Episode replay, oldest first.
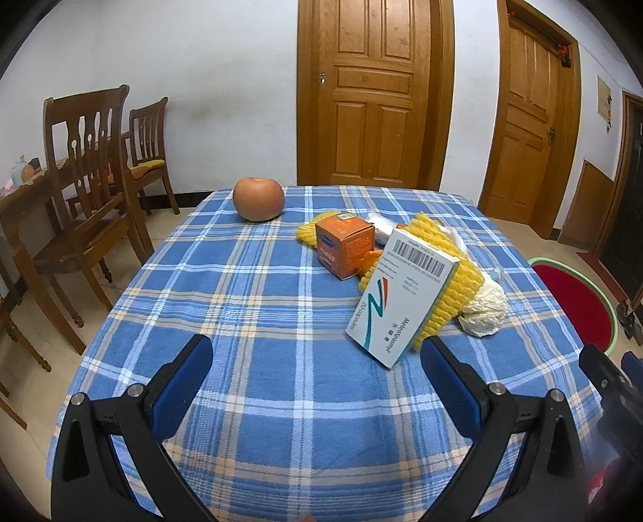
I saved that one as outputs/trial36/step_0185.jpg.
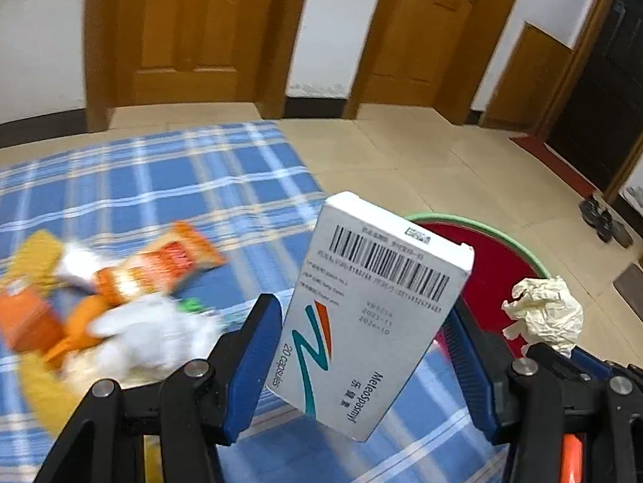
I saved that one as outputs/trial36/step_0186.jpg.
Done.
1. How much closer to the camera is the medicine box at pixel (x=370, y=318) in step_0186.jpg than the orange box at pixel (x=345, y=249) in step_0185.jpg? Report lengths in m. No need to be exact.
0.12 metres.
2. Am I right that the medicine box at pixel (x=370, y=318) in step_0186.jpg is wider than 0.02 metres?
Yes.
